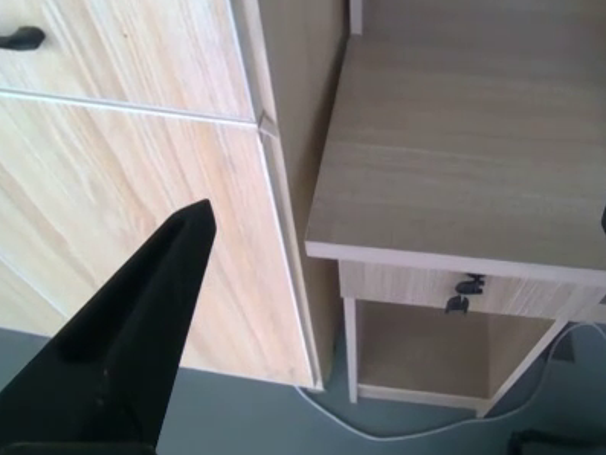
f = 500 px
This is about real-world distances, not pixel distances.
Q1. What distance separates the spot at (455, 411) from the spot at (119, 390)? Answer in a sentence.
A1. The distance of the spot at (455, 411) from the spot at (119, 390) is about 105.1 centimetres.

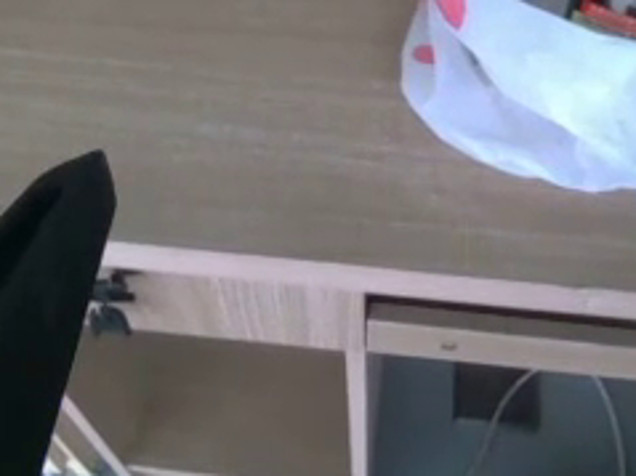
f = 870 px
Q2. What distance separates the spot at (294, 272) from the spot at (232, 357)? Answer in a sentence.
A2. The distance of the spot at (294, 272) from the spot at (232, 357) is about 61.1 centimetres.

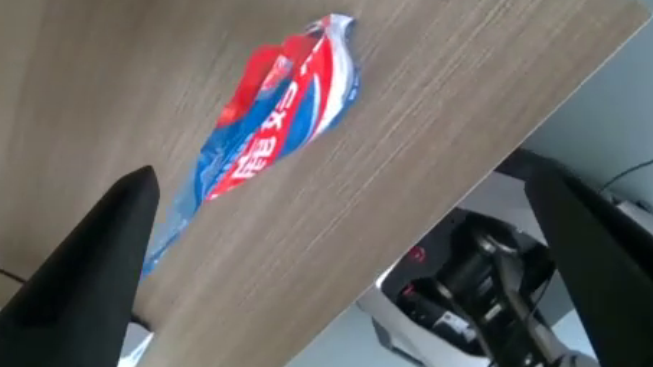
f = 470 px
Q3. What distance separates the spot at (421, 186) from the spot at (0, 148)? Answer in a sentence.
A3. The distance of the spot at (421, 186) from the spot at (0, 148) is about 39.0 centimetres.

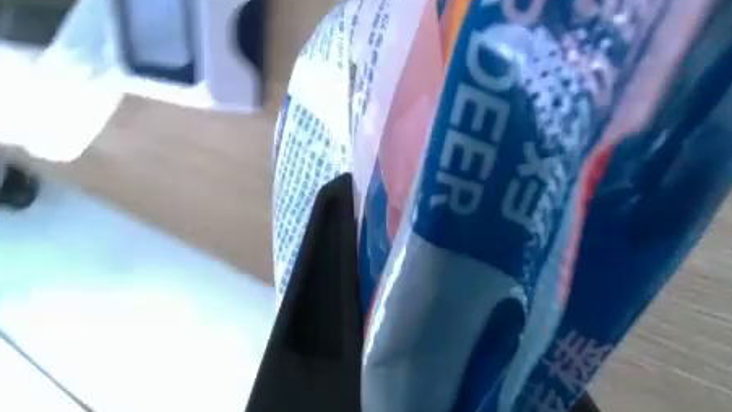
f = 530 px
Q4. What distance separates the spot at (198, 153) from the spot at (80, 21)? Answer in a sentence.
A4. The distance of the spot at (198, 153) from the spot at (80, 21) is about 12.6 centimetres.

